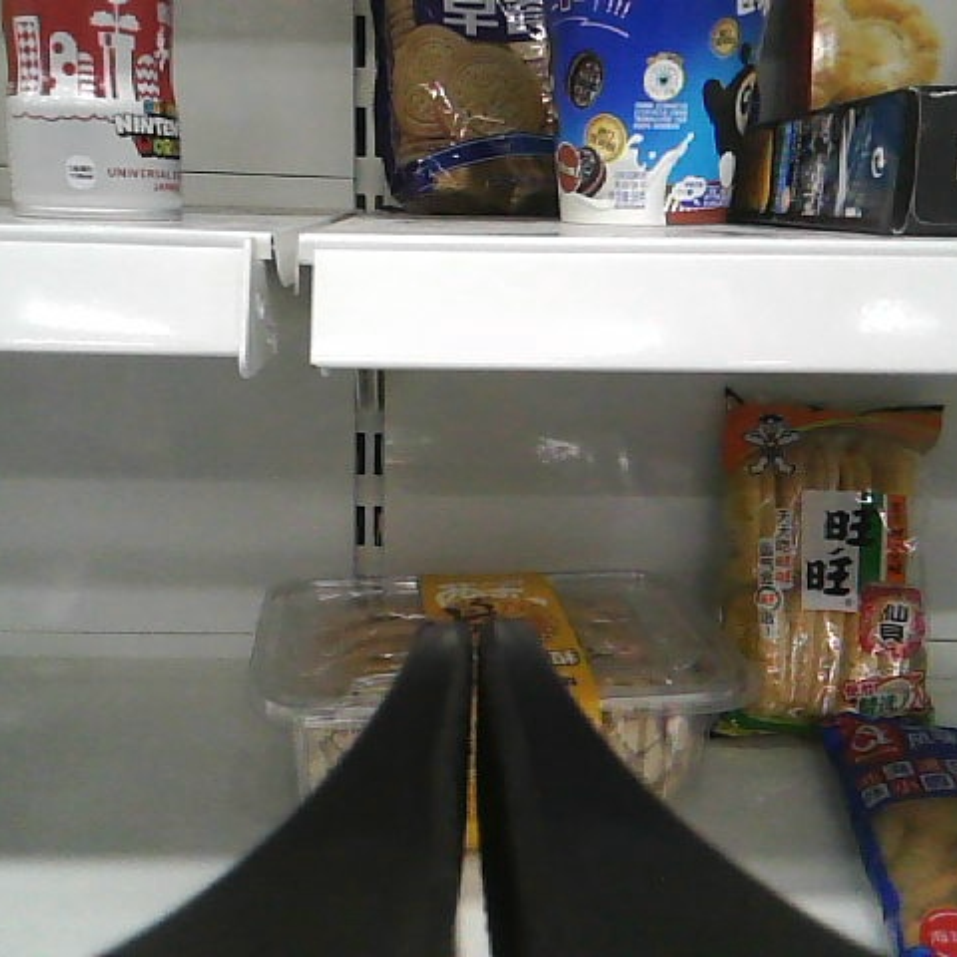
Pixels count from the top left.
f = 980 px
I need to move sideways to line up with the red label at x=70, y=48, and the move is 5 in to the left.
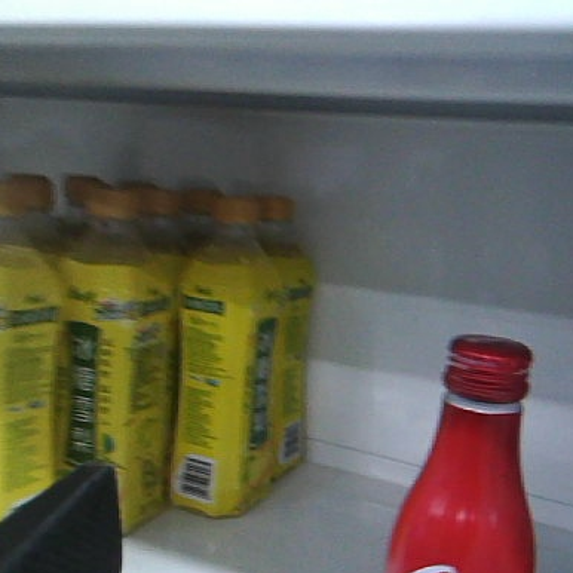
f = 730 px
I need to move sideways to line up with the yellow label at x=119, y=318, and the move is 6 in to the left.
